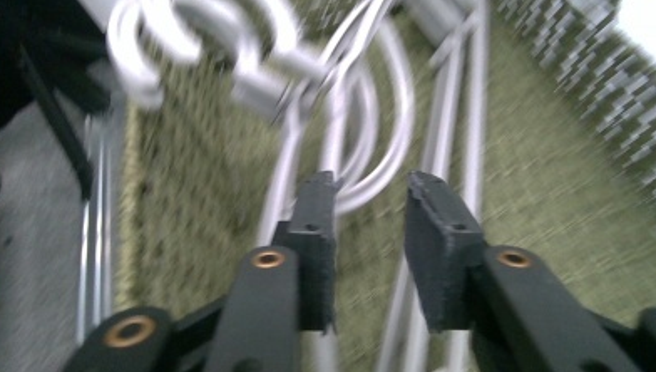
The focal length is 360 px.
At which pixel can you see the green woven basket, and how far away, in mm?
(566, 188), 226 mm

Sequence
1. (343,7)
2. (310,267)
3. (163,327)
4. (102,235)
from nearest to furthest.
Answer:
(163,327)
(310,267)
(343,7)
(102,235)

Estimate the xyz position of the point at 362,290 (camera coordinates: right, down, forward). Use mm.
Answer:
(21, 63, 220)

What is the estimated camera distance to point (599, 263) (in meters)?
0.20

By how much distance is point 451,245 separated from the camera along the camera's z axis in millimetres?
75

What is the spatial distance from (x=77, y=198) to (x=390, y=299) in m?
1.07

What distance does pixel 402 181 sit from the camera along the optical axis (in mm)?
248

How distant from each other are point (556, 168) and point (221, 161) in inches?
9.04

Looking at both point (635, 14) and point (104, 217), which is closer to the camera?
point (635, 14)

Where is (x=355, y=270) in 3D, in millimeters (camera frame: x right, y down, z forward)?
(17, 52, 226)

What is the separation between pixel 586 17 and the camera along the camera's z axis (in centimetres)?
21.4

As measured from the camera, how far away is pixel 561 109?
25.1 cm

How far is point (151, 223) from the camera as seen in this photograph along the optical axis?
144mm

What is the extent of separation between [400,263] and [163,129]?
0.15 meters

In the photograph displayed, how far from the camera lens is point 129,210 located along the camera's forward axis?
13.4cm

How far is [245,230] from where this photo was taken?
0.25m

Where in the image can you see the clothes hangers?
(347,139)

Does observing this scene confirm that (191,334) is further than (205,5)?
No

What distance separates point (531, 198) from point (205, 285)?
199 millimetres
